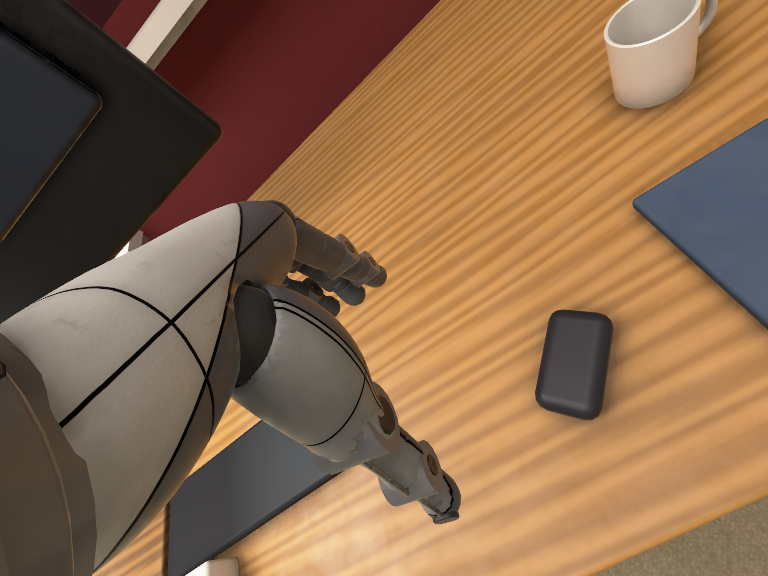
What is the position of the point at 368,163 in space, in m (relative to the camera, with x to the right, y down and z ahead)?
(-0.032, -0.261, 0.762)

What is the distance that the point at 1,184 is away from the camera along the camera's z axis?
465 mm

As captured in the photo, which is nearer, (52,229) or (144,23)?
(52,229)

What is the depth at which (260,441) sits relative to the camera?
59.0 centimetres

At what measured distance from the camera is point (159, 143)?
51.9 cm

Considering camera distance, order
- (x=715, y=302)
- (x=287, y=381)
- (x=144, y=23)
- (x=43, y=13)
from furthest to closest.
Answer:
1. (x=144, y=23)
2. (x=43, y=13)
3. (x=715, y=302)
4. (x=287, y=381)

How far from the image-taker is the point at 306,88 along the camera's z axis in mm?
1301

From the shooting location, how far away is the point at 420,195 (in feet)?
2.072

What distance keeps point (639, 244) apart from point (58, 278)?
2.774 ft

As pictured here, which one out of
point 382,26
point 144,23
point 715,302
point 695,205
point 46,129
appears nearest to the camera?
point 715,302

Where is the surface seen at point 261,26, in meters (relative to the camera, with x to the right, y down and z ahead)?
(-0.382, -0.816, 1.137)

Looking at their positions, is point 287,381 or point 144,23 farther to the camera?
point 144,23

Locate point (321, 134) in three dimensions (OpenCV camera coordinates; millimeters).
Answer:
(-161, -395, 939)

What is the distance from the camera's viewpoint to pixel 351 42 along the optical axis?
4.102ft

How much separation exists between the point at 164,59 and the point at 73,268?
2.797ft

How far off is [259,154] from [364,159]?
2.632ft

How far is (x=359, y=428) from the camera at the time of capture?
10.2cm

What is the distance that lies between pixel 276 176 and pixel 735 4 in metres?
0.907

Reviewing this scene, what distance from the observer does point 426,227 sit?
0.593 metres

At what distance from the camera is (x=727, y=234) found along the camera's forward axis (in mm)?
343

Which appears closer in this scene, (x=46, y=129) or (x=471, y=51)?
(x=46, y=129)

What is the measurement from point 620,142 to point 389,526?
1.805 ft

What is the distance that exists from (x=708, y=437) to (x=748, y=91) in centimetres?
37.3
